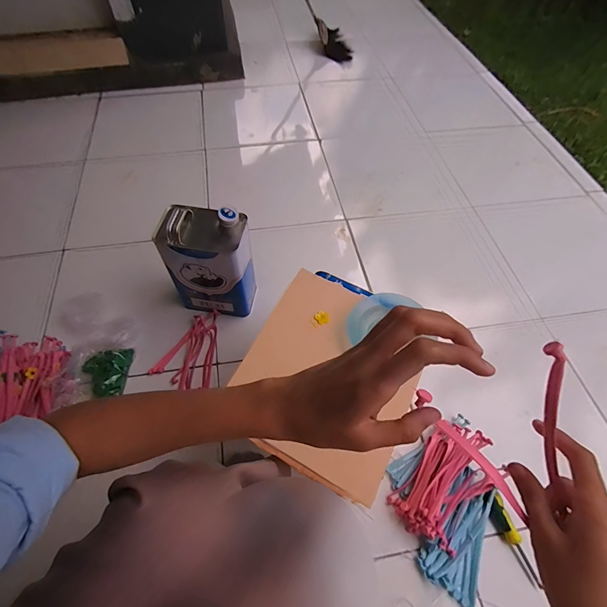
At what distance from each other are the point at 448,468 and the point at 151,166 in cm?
107.5

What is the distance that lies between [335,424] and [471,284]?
2.862ft

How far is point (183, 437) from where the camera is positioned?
0.850 feet

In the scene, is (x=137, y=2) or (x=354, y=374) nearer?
(x=354, y=374)

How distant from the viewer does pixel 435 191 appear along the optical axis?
42.20 inches

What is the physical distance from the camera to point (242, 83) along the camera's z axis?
1.341 meters

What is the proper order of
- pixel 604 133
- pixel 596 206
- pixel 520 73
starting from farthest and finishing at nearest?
pixel 520 73, pixel 604 133, pixel 596 206

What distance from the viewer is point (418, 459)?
2.108 feet

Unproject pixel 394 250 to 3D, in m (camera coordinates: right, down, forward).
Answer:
(0.264, -0.154, 0.993)

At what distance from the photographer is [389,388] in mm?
206

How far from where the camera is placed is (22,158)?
101.5 centimetres

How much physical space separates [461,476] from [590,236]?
2.720ft

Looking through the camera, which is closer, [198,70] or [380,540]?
[380,540]

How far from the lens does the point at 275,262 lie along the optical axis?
3.058 feet

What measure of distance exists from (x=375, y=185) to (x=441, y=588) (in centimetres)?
95.6

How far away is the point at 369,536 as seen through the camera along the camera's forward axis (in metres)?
0.589

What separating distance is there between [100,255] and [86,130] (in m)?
0.573

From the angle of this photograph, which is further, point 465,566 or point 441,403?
point 441,403

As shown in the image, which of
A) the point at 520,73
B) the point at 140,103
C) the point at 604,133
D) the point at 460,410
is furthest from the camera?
the point at 520,73

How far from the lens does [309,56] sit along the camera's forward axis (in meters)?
1.556

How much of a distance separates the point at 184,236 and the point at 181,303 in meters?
0.194

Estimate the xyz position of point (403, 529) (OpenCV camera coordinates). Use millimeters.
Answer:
(175, 397, 591)

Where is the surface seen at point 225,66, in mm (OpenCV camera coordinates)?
(-302, -908, 1296)
